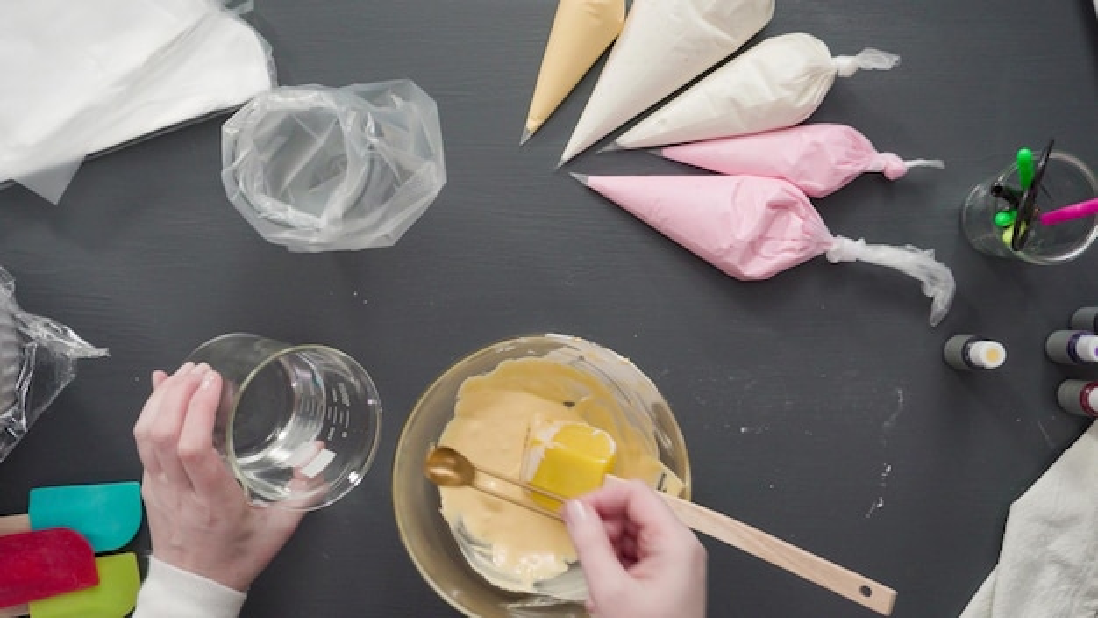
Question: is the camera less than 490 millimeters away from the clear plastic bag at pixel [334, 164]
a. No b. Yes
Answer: a

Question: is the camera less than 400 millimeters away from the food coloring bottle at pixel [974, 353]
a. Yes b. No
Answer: b

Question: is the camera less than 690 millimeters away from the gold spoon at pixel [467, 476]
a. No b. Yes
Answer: a

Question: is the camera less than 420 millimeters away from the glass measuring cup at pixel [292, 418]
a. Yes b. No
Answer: b

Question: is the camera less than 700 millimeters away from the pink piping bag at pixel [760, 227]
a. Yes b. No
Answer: b

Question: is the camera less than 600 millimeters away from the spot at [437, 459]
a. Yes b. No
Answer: b

